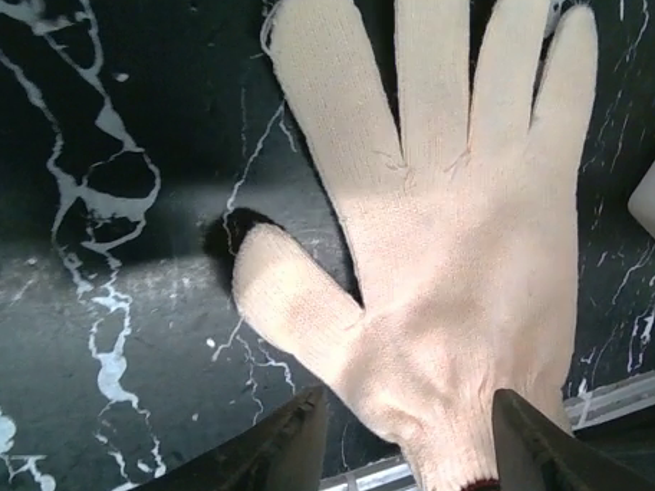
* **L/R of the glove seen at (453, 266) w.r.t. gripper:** Right.
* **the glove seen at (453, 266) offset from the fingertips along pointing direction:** 0.077 m.
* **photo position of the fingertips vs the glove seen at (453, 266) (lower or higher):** Lower.
